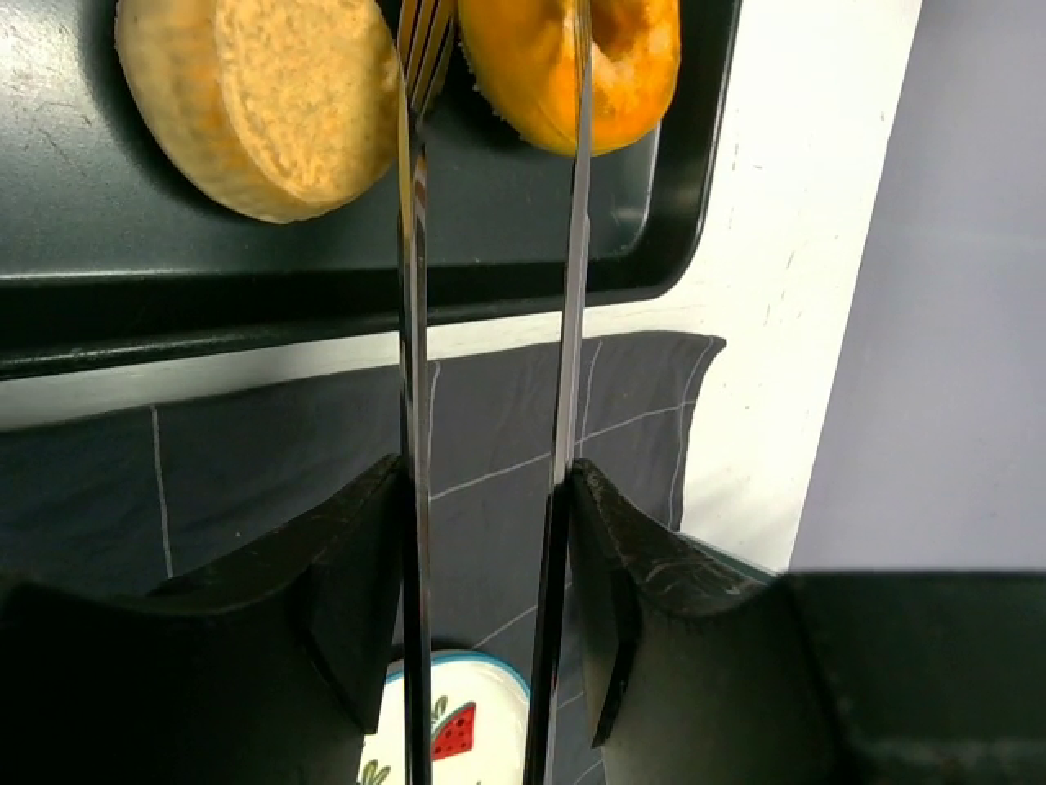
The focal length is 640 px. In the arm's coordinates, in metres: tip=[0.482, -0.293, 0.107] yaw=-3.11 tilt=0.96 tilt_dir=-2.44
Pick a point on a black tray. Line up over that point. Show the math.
Black tray: pixel (125, 269)
Going straight down, the gripper lands at: (300, 392)
Gap right in the picture ≈ -0.043 m
Gap up in the picture ≈ 0.044 m
Picture right, in the arm's axes = (cos(yaw), sin(yaw)) = (cos(-3.11), sin(-3.11)) = (-1.000, -0.032)
Picture up, in the arm's axes = (-sin(yaw), cos(yaw)) = (0.032, -1.000)
Move = gap right * picture right + gap up * picture up = -0.043 * (-1.000, -0.032) + 0.044 * (0.032, -1.000) = (0.044, -0.043) m
New position = tip + move = (0.482, -0.293) + (0.044, -0.043) = (0.526, -0.336) m
Length of the move = sqrt(0.044^2 + (-0.043)^2) = 0.062 m
Lined up already (within 0.02 m)? 0.062 >= 0.02, so no
